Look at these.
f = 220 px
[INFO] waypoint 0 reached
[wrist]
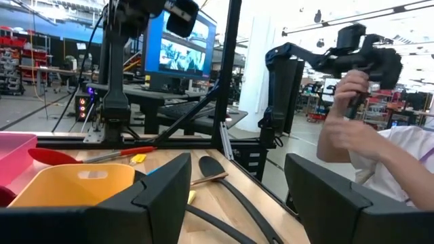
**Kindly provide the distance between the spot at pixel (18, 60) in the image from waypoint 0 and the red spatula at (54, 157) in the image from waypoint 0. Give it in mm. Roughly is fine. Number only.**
5021

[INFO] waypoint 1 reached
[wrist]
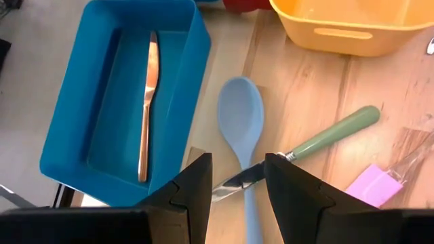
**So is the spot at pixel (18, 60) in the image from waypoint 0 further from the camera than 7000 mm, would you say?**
no

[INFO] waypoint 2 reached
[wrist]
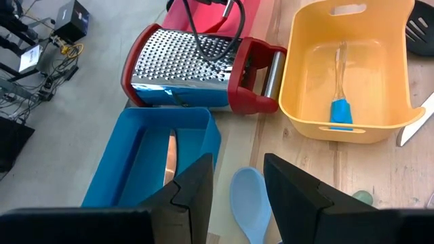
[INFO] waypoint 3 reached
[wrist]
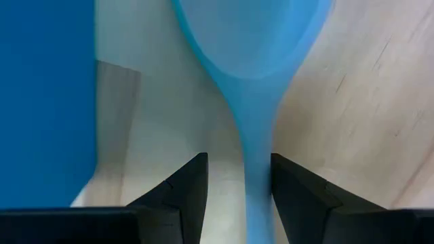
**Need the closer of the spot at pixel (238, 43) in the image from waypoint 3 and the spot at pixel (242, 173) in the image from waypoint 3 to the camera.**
spot at pixel (238, 43) in the image from waypoint 3

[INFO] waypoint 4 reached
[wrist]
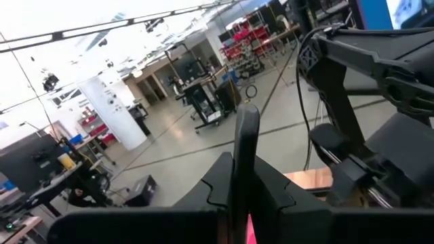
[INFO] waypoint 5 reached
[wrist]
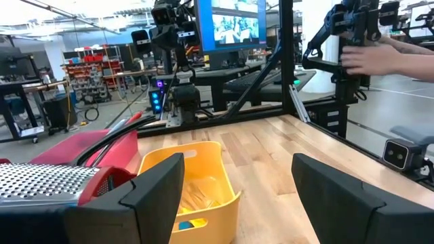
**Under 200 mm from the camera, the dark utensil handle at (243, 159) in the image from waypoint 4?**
yes

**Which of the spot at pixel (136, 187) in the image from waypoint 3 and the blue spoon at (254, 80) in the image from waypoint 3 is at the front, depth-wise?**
blue spoon at (254, 80) in the image from waypoint 3

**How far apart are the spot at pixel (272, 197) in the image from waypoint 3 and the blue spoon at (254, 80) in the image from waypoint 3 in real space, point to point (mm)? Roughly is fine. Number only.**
62

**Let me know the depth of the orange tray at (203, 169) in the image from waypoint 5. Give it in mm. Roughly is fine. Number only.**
442

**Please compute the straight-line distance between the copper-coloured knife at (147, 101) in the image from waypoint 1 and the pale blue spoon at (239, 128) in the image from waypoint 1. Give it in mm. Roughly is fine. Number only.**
146

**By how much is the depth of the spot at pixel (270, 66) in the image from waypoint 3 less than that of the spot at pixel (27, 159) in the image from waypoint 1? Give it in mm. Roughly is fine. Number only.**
1612

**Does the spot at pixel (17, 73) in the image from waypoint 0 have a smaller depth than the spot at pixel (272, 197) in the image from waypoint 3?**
no

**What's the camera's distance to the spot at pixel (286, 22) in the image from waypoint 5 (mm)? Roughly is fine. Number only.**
687

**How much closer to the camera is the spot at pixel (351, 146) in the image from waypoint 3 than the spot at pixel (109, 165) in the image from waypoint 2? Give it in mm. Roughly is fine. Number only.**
267

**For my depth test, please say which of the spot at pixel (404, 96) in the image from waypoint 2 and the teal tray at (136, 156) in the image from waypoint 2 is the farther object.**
teal tray at (136, 156) in the image from waypoint 2

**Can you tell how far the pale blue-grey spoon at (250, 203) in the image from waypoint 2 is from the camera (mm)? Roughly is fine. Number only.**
297

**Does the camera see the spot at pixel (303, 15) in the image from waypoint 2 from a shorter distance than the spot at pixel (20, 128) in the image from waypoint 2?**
yes

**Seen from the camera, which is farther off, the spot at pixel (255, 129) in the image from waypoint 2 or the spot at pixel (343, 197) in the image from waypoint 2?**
spot at pixel (255, 129) in the image from waypoint 2

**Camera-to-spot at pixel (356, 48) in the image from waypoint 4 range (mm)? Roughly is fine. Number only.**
274

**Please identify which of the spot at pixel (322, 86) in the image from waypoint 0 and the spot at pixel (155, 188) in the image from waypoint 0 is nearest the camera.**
spot at pixel (155, 188) in the image from waypoint 0

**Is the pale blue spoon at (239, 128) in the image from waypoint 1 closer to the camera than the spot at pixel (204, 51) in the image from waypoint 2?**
yes

